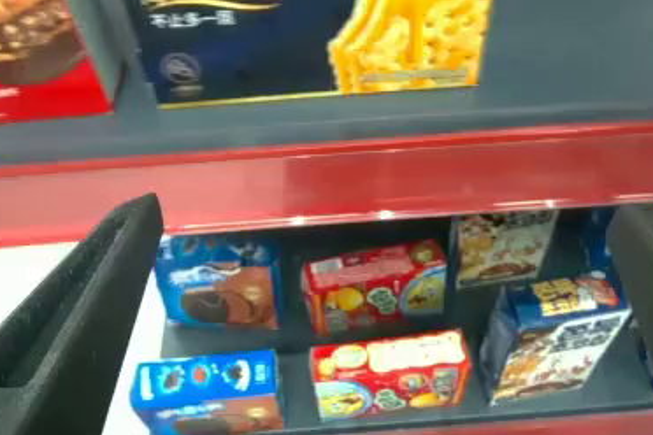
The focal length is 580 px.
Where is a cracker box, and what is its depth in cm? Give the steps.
Position in the image: (399, 374)
Opposite edges: (315, 384), (470, 365)
Span in the image = sqrt((470 - 315)**2 + (384 - 365)**2) = 156 px
Real span ~ 15.6 cm
Depth = focal length * real span / span in the image = 580 * 15.6 / 156 = 58.0 cm
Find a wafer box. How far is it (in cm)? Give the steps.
Position in the image: (281, 14)
Opposite edges: (132, 18), (488, 18)
Span in the image = 488 - 132 = 356 px
Real span ~ 15.2 cm
Depth = focal length * real span / span in the image = 580 * 15.2 / 356 = 24.8 cm
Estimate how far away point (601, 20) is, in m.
0.327
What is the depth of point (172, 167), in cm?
27.4
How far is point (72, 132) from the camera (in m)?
0.278
